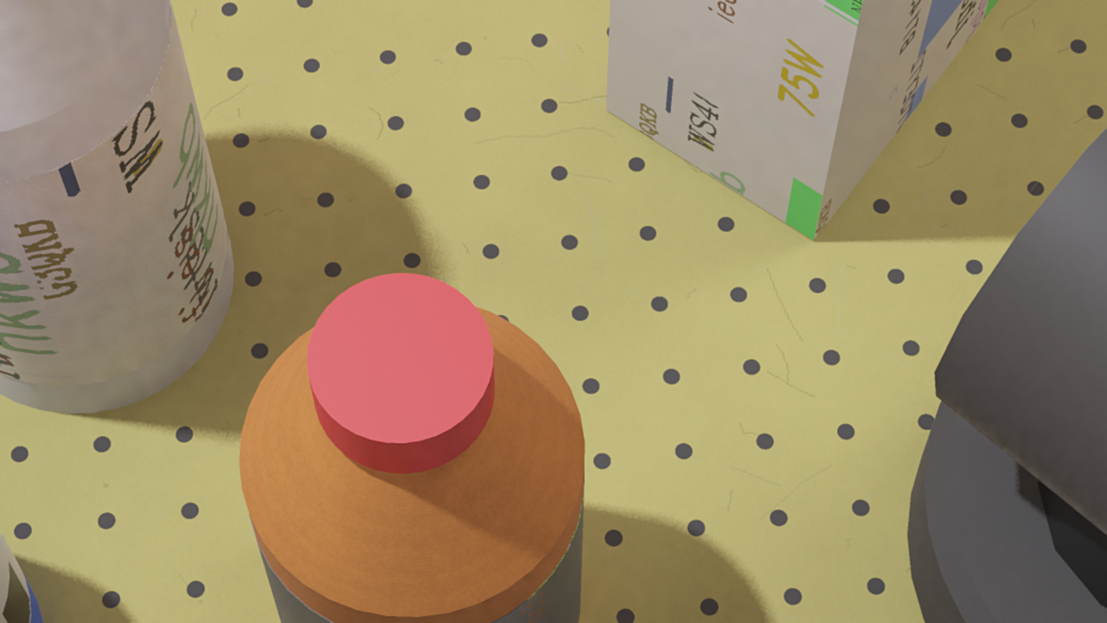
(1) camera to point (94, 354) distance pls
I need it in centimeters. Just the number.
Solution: 52.3
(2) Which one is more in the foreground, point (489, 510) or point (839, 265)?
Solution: point (489, 510)
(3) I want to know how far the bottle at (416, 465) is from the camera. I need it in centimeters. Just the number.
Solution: 41.2
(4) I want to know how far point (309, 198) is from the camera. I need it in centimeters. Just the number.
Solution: 57.1
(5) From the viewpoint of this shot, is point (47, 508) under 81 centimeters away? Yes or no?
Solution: yes
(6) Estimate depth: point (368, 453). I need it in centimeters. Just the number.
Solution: 40.9
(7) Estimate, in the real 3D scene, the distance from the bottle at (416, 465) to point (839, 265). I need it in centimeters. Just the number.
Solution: 17.7
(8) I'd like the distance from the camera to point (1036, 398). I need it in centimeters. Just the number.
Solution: 43.4
